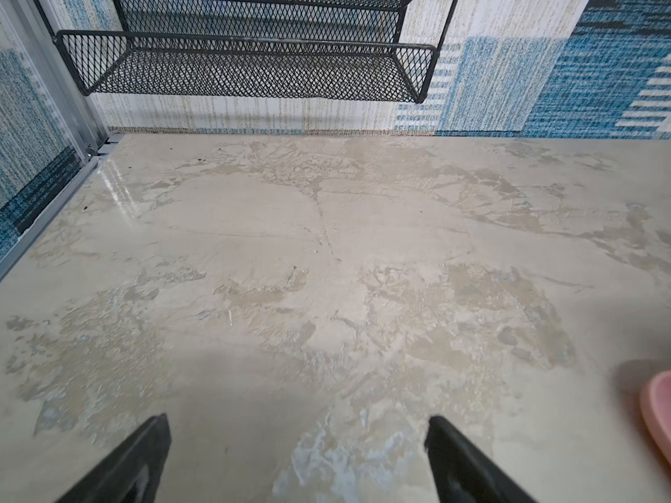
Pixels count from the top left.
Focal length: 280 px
[INFO] the spot at pixel (118,483) z distance from camera (inches): 2.4
[INFO] the spot at pixel (566,239) compared to the spot at pixel (190,462), nearer: spot at pixel (190,462)
[INFO] the spot at pixel (118,374) camera depth (inches): 6.3
[INFO] z offset the spot at pixel (563,223) from the spot at pixel (65,233) (inches): 3.3
